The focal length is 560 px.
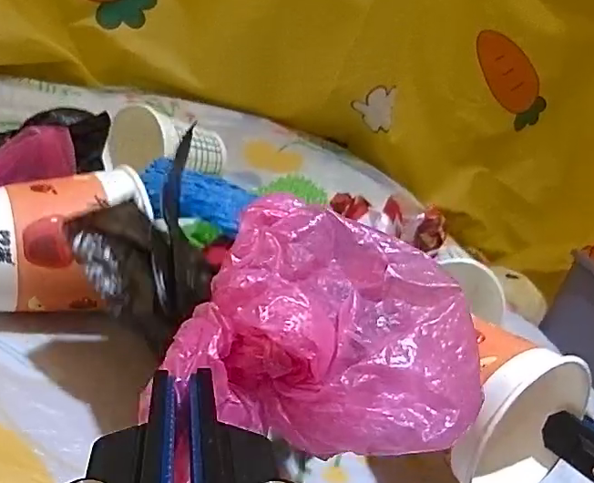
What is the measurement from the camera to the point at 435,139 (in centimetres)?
73.1

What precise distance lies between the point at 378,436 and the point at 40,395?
0.454ft

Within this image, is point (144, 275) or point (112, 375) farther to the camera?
point (112, 375)

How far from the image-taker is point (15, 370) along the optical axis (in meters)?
0.20

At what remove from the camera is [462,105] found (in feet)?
2.41

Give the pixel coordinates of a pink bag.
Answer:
(336, 330)

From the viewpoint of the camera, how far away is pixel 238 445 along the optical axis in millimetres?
91

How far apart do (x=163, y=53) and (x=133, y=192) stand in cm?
38.2

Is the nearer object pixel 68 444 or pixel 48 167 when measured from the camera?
pixel 68 444

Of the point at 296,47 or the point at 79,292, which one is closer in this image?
the point at 79,292

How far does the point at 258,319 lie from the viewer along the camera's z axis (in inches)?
5.11

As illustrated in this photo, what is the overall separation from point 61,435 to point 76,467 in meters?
0.02

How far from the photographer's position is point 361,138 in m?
0.66

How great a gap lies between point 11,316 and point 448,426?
0.20 metres

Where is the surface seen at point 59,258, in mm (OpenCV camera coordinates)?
(-100, 7, 220)

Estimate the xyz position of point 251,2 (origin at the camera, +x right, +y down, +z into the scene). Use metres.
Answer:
(-0.039, -0.247, 0.538)

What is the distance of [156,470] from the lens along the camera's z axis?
0.08 metres

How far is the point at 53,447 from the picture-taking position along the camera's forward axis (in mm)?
180
